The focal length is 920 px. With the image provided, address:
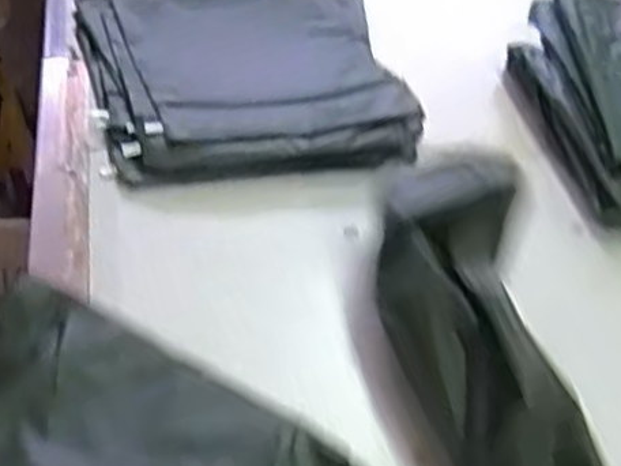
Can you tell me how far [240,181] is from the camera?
85.8 centimetres

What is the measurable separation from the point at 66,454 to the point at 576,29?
738 mm

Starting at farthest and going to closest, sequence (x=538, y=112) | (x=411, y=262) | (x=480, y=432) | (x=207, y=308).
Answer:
(x=538, y=112)
(x=207, y=308)
(x=411, y=262)
(x=480, y=432)

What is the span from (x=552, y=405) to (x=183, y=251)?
36.3 centimetres

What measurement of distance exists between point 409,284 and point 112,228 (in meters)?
0.283

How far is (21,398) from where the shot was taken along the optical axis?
2.093 feet

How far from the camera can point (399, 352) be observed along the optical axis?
708 millimetres

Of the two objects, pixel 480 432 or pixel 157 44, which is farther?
pixel 157 44

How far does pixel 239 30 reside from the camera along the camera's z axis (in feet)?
3.466

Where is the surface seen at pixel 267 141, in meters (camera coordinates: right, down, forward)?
(-0.042, -0.088, 0.881)

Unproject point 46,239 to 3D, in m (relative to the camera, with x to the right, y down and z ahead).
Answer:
(-0.225, 0.005, 0.770)

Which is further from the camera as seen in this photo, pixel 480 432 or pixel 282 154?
pixel 282 154

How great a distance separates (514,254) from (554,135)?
226 mm

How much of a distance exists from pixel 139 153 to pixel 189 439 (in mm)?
317

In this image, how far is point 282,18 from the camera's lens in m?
1.077

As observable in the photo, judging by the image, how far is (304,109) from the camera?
0.926 meters

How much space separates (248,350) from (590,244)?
32.9 cm

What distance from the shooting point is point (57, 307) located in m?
0.702

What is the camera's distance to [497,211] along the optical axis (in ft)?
2.432

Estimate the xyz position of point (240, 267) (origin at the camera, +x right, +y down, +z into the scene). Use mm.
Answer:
(-63, 31, 823)

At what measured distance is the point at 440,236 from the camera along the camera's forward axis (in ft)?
2.341

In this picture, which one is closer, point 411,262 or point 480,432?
point 480,432

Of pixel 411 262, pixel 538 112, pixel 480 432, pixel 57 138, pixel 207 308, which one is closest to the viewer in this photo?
pixel 480 432
